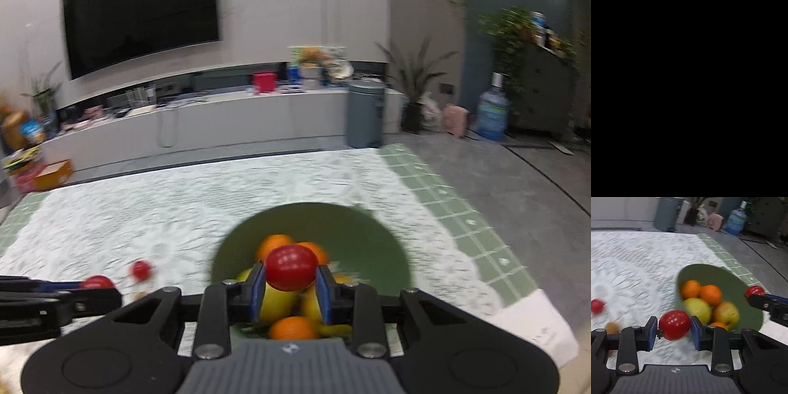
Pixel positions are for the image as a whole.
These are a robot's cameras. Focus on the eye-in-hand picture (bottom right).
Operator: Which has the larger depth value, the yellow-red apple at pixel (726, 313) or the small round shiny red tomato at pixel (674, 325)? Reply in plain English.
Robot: I'd go with the yellow-red apple.
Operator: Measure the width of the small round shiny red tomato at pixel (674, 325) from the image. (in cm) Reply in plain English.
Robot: My estimate is 2.8 centimetres.
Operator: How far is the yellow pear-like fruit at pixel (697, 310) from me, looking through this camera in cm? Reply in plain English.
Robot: Depth: 28.5 centimetres.
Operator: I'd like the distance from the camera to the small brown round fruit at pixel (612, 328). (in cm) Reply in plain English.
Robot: About 24.8 centimetres.
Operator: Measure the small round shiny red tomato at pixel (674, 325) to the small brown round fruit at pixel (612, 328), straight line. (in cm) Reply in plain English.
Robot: 15.5 centimetres
